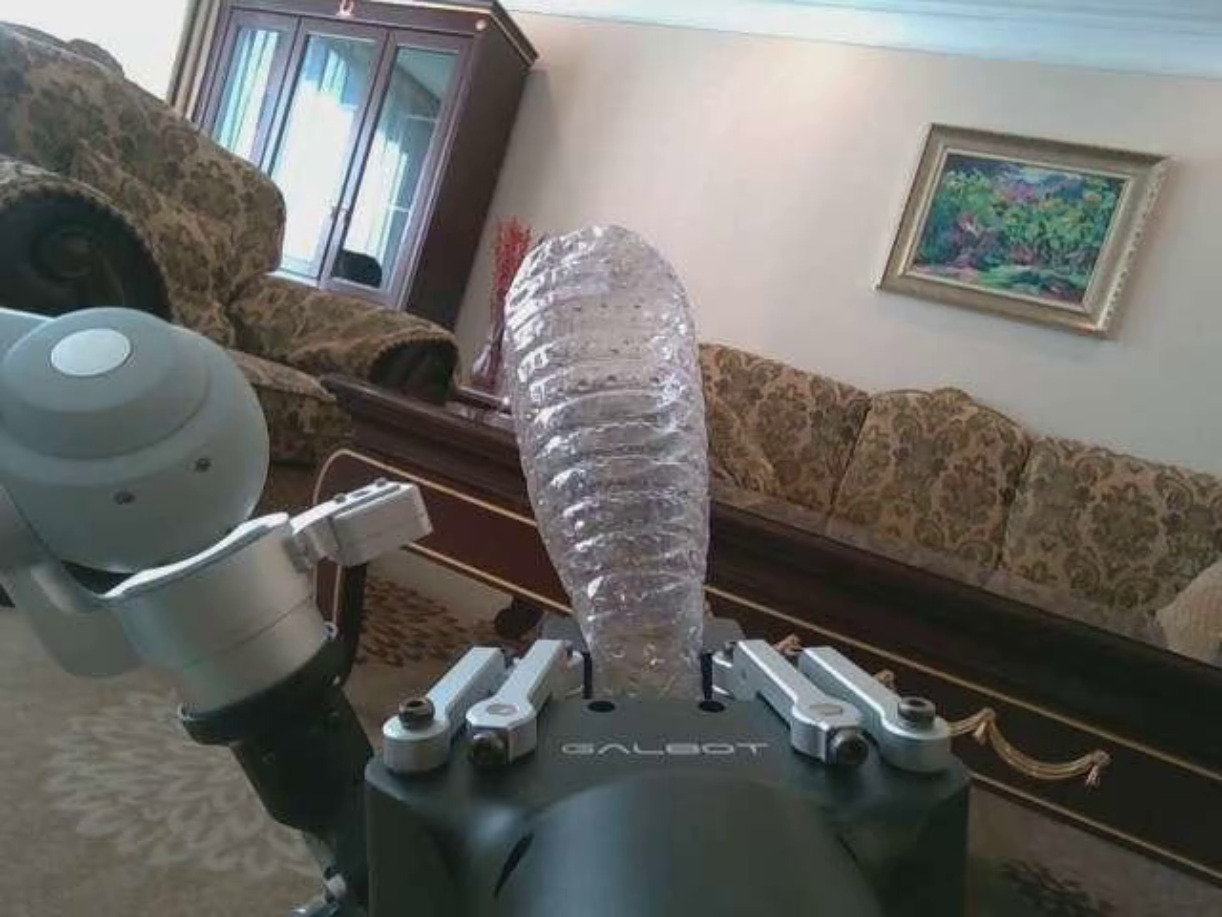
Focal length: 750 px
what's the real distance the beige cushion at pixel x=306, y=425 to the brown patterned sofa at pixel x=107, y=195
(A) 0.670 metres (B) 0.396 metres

A

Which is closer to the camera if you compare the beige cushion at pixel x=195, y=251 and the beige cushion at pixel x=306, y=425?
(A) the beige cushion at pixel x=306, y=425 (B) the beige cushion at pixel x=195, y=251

A

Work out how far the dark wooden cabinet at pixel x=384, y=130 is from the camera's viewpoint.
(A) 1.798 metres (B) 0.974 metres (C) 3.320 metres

C

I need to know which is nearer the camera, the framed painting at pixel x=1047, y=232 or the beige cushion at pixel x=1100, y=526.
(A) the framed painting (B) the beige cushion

B

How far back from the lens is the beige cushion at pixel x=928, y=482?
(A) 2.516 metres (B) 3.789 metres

A

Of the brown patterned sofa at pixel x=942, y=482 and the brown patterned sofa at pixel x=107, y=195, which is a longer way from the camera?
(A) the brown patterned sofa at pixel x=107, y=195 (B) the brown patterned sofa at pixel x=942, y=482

B

